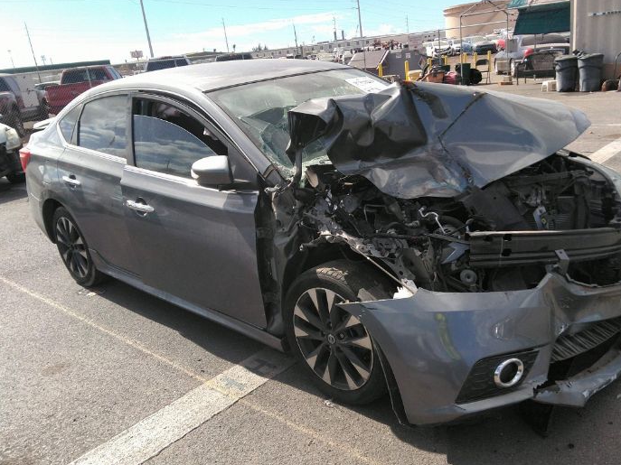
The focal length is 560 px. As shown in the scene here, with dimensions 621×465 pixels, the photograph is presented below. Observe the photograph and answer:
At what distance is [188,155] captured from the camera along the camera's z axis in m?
3.65

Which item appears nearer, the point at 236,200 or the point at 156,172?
the point at 236,200

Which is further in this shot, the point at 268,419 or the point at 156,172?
the point at 156,172

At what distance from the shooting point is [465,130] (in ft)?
10.0

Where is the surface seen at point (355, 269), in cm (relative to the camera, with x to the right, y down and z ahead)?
(24, 19, 289)

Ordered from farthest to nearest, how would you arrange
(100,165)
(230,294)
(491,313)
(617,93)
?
(617,93) > (100,165) > (230,294) > (491,313)

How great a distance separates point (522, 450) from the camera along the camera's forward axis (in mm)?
2576

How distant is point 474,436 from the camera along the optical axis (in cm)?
271

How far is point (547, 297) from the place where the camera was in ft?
8.04

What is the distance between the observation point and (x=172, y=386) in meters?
3.53

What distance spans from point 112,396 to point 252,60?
2.74 meters

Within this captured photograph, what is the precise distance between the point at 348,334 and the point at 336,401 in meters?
0.46

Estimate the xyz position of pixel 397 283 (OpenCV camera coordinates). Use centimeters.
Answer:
(43, 26, 274)

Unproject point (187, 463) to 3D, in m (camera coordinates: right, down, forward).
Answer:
(-0.62, 1.16, 2.81)

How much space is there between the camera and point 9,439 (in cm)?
318

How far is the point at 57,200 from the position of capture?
493 cm

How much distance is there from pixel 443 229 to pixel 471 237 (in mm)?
196

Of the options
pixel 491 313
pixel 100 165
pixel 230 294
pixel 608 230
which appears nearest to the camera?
pixel 491 313

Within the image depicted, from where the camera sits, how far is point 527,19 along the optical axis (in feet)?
78.7

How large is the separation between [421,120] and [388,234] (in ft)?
2.49

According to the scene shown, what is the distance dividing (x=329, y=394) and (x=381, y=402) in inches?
11.5

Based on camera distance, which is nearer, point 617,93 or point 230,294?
point 230,294

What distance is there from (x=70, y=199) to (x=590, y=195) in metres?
3.92
